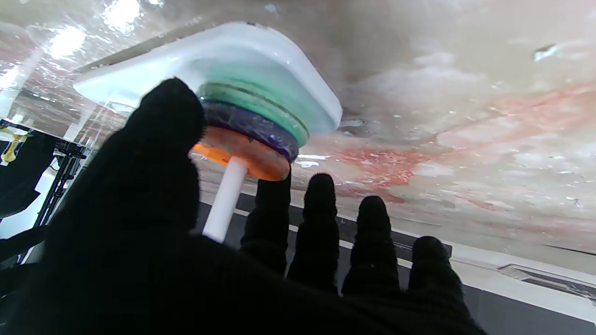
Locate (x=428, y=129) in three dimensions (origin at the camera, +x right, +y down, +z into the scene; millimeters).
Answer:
(62, -17, 122)

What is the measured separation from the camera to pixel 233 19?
0.283 feet

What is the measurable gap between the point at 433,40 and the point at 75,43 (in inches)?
6.70

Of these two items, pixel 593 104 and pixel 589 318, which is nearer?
pixel 593 104

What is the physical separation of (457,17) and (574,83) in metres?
0.047

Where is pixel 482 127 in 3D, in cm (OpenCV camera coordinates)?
(8.0, -1.6, 11.0)

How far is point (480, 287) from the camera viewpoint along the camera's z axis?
16.53 inches

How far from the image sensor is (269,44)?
8.7 centimetres

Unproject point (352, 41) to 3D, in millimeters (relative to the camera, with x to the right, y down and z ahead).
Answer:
(17, -39, 82)

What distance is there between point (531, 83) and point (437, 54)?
3.3 centimetres

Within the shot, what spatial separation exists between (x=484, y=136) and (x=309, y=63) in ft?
0.285

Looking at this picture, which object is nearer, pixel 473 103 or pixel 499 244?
pixel 473 103

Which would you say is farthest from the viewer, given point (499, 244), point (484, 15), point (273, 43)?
point (499, 244)

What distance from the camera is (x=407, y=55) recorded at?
82 millimetres

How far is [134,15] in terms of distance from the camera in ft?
0.319

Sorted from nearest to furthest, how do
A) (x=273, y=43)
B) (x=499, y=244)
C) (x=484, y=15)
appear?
(x=484, y=15) → (x=273, y=43) → (x=499, y=244)

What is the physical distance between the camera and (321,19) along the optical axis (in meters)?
0.077

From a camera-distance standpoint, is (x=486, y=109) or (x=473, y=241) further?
(x=473, y=241)

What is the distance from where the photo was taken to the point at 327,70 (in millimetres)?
99

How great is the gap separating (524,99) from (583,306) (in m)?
0.481

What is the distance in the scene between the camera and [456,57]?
0.078 m

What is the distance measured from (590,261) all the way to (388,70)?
413mm

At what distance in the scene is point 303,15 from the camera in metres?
0.077
